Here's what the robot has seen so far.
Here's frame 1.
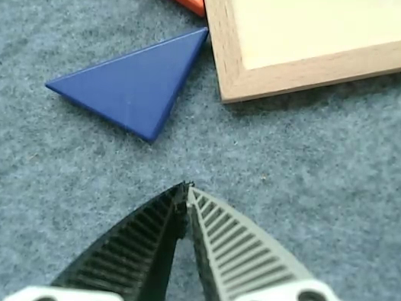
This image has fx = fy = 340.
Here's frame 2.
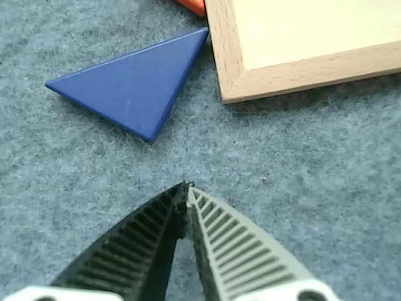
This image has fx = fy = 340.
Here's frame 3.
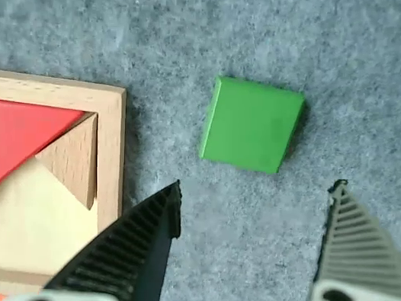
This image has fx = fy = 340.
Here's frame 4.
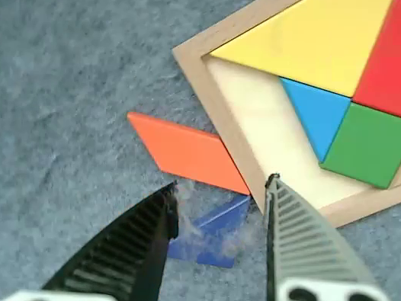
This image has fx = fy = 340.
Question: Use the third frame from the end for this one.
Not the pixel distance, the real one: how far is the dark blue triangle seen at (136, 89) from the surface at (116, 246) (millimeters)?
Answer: 59 mm

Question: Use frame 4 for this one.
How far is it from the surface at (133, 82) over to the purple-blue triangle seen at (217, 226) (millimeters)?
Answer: 87 mm

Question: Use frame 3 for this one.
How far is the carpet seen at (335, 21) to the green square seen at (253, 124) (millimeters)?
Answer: 48 mm

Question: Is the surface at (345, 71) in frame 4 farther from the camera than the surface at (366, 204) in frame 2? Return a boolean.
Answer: true

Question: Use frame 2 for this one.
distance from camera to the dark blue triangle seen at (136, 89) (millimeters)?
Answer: 127 mm

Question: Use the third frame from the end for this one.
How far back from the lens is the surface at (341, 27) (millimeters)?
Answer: 129 mm

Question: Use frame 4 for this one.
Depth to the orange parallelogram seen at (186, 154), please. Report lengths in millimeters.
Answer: 174 mm

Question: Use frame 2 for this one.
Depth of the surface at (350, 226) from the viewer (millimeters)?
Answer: 129 mm

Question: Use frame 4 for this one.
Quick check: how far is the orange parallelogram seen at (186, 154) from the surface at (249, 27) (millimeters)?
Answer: 67 mm

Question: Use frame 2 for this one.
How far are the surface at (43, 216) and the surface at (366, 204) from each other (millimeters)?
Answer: 125 mm

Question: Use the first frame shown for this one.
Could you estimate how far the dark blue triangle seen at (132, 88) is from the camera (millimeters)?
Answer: 127 mm

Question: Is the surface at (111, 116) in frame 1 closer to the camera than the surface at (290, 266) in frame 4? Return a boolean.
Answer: false

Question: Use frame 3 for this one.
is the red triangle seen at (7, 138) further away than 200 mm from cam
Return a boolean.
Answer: false

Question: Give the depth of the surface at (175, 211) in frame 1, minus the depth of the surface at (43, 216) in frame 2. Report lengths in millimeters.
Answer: -22 mm

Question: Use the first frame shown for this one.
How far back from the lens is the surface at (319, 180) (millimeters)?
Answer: 130 mm

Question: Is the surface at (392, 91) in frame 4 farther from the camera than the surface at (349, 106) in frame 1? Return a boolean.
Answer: true

